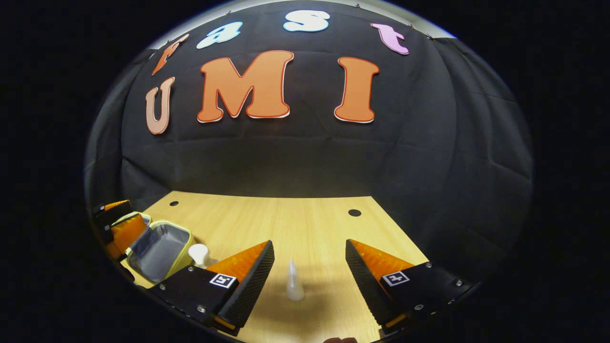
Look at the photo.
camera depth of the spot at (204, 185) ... 0.61 m
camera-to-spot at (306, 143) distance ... 0.56 m
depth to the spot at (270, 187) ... 0.65 m
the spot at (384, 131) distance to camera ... 0.55 m
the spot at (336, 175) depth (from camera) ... 0.64 m
